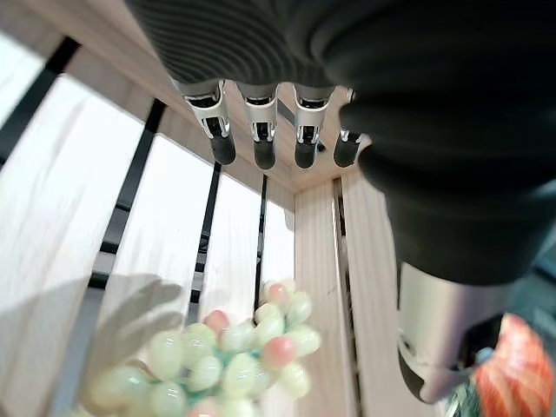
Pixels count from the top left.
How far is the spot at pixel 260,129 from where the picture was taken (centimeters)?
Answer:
about 15.5 cm
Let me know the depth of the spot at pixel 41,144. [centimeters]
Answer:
about 17.1 cm
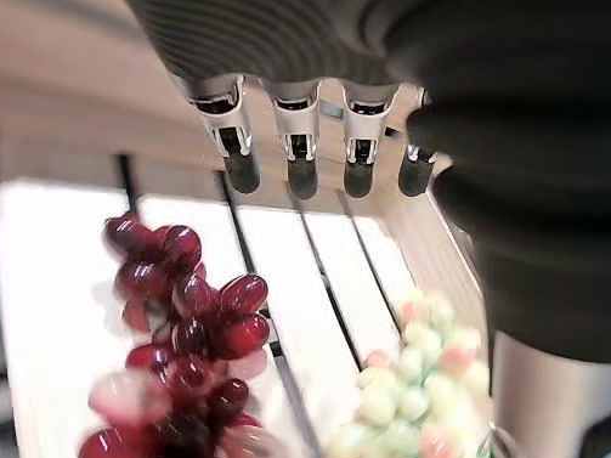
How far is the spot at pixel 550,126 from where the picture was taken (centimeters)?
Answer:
about 4.4 cm
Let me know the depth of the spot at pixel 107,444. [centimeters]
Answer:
about 14.2 cm
